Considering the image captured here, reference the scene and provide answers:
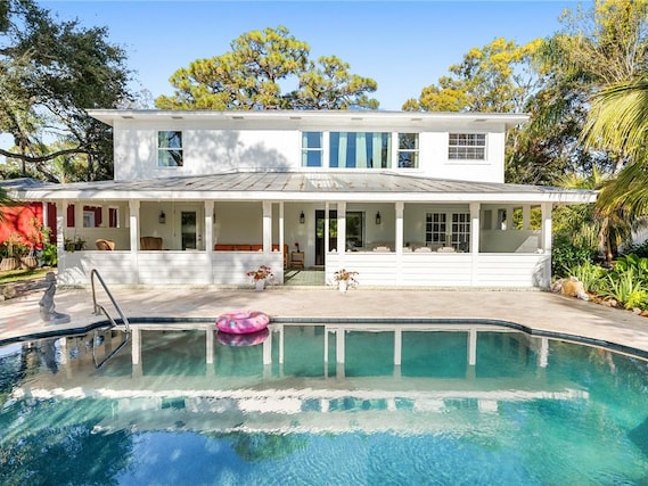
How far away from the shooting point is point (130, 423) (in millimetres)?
4805

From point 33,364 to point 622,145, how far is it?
9.84 m

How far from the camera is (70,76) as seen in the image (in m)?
19.4

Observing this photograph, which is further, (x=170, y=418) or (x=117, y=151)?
(x=117, y=151)

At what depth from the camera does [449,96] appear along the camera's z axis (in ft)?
89.5

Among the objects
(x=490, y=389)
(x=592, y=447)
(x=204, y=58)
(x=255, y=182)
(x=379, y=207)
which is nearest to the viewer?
(x=592, y=447)

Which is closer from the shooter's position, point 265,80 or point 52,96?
point 52,96

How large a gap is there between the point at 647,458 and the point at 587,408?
1.13 m

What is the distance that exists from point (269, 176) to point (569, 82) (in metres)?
15.6

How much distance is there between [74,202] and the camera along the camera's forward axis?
1261 cm

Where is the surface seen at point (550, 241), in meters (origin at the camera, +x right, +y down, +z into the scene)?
(6.81, -0.04, 11.94)

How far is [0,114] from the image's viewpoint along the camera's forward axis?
55.1ft

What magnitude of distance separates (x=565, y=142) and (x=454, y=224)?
43.6ft

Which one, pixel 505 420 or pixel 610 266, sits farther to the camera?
pixel 610 266

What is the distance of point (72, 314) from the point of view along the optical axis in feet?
28.1

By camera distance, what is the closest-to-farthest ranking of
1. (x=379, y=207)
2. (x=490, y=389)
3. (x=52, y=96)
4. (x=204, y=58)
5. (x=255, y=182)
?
(x=490, y=389), (x=255, y=182), (x=379, y=207), (x=52, y=96), (x=204, y=58)

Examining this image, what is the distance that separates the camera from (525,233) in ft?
45.3

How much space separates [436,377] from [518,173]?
21792 mm

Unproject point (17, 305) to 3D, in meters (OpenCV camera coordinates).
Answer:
(-7.47, 1.52, 9.31)

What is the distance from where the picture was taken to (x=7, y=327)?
7.45 m

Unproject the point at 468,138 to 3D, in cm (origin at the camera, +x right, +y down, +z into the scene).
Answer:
(544, -396, 1488)

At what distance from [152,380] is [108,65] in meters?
20.9

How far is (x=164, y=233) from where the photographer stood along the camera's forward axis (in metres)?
15.1
